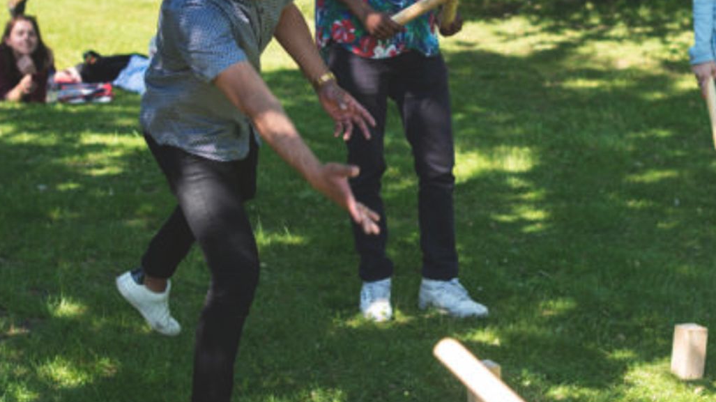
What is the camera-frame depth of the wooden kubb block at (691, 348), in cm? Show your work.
Edges: (691, 323), (686, 381)
Actual span across the view ≈ 21.2 cm
Span in the image = sqrt((691 - 686)^2 + (381 - 323)^2) = 58 px
Focal length ≈ 1480 px
Distance from the camera = focal length * actual span / span in the image = 1480 * 21.2 / 58 = 541.0 cm
